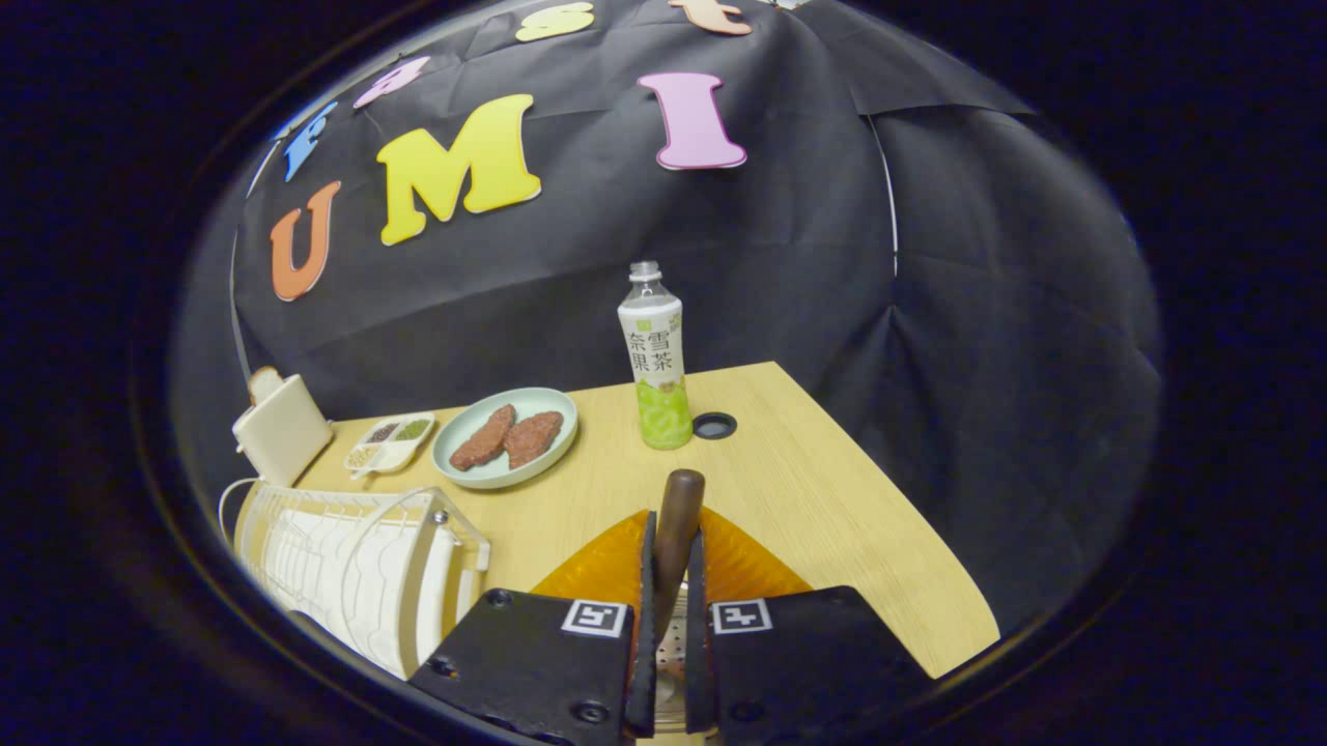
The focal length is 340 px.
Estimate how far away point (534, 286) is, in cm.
48.2
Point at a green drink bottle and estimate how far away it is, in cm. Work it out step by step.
Pixel: (655, 362)
Opposite edges: (629, 357), (683, 352)
Size in pixels = sqrt((683 - 629)^2 + (357 - 352)^2) = 54 px
Real size: about 4.6 cm
Depth = focal length * real size / size in pixels = 340 * 4.6 / 54 = 29.0 cm
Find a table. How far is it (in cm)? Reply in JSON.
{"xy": [829, 497], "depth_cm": 25.1}
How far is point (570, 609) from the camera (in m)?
0.060
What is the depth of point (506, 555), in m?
0.217
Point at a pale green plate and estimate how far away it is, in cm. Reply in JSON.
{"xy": [456, 456], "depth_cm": 32.3}
